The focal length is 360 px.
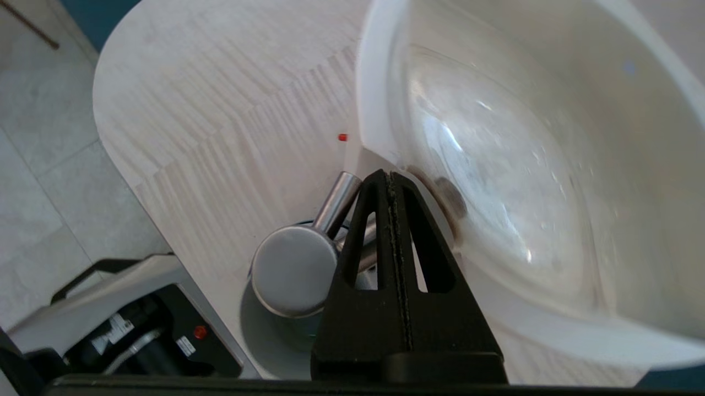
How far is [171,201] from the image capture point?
0.358 metres

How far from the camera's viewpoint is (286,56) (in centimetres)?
39.5

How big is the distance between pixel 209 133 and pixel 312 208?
0.136 metres

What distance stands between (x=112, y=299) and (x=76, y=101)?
75.1 centimetres

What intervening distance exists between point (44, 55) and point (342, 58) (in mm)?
1363

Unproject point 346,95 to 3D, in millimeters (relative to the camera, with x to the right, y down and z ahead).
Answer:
(-7, -114, 389)

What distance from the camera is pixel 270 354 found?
1.090 ft

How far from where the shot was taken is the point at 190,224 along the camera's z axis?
355 millimetres

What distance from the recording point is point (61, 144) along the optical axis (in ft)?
3.765

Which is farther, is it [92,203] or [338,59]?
[92,203]

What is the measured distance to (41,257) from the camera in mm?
1075

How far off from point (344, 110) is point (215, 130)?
13.9 cm

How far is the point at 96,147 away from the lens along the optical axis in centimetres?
114.7

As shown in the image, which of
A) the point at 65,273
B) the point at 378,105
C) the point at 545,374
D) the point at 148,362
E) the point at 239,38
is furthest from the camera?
the point at 65,273

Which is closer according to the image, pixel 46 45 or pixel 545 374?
pixel 545 374

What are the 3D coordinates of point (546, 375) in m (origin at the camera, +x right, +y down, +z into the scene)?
(0.190, 0.173, 0.343)

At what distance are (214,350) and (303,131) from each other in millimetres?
672

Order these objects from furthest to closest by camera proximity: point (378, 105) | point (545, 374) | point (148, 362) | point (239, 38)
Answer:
point (148, 362) → point (239, 38) → point (545, 374) → point (378, 105)

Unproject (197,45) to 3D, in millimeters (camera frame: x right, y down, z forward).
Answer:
(-172, -171, 392)

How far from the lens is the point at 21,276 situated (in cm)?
106.2

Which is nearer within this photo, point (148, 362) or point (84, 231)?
point (148, 362)

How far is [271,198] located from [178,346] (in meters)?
0.668

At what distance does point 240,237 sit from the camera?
35.4 centimetres
